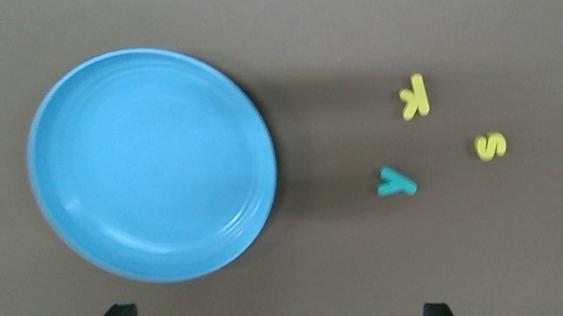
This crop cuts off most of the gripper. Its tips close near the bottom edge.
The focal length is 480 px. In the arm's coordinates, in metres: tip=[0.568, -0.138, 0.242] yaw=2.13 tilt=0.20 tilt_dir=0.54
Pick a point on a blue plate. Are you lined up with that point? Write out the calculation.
Blue plate: pixel (153, 164)
Where the gripper would land: (300, 121)
Error right in the picture ≈ -0.124 m
Error up in the picture ≈ -0.034 m
Picture right, in the arm's axes = (cos(yaw), sin(yaw)) = (cos(2.13), sin(2.13)) = (-0.531, 0.848)
Picture up, in the arm's axes = (-sin(yaw), cos(yaw)) = (-0.848, -0.531)
Move = error right × picture right + error up × picture up = -0.124 × (-0.531, 0.848) + (-0.034) × (-0.848, -0.531) = (0.095, -0.087) m
Goal = tip + move = (0.568, -0.138) + (0.095, -0.087) = (0.663, -0.225) m
Length of the move = √(0.095² + (-0.087)²) = 0.129 m
Lined up (within 0.02 m)? 0.129 ≥ 0.02, so no
